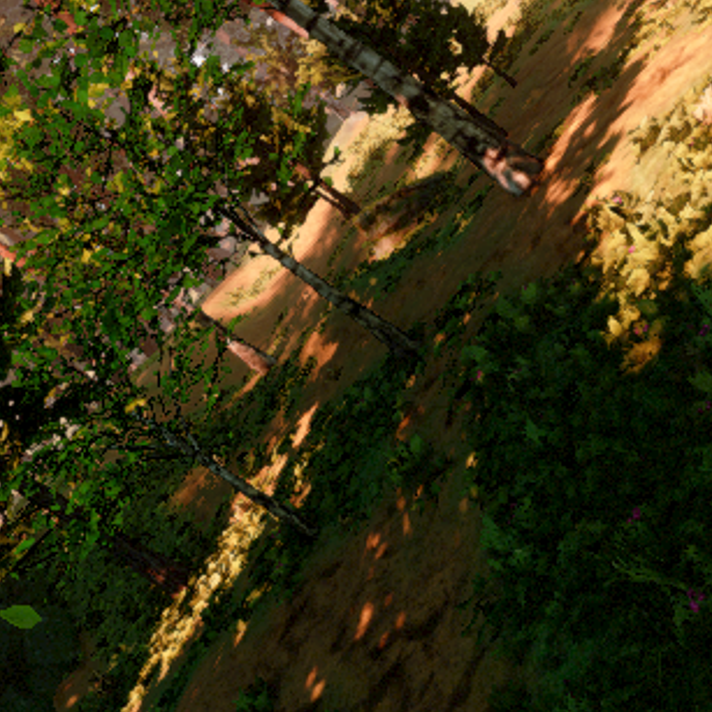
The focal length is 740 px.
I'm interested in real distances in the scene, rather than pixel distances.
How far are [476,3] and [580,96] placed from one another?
2528 centimetres

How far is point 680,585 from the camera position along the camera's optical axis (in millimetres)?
4668

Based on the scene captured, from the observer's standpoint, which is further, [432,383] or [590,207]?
[432,383]

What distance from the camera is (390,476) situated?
1035cm

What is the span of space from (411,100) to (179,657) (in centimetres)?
1102

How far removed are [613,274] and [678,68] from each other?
3.74 meters

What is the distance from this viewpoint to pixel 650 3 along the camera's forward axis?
13872 mm

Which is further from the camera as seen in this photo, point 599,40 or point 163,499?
point 163,499

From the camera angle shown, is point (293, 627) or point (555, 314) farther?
point (293, 627)

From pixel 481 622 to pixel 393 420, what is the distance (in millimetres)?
4774

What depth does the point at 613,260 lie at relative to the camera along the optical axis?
8.60 metres

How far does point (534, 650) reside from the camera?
6277 mm

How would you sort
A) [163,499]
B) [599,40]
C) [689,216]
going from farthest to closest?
1. [163,499]
2. [599,40]
3. [689,216]

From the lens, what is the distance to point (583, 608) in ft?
20.0

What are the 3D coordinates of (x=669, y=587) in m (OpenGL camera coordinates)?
(1.97, -1.41, -5.00)

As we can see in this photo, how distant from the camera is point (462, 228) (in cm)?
1459

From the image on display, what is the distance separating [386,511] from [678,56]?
7.69 metres

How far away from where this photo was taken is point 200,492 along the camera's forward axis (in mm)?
19927

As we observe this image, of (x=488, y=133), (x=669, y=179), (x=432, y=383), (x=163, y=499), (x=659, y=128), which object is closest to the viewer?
(x=669, y=179)

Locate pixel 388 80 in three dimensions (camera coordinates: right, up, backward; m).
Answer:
(0.56, 4.75, -12.09)

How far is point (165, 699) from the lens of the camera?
14.0 metres

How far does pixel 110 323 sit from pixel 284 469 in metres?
6.59

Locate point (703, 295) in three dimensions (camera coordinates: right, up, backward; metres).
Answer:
(2.73, 0.51, -5.84)
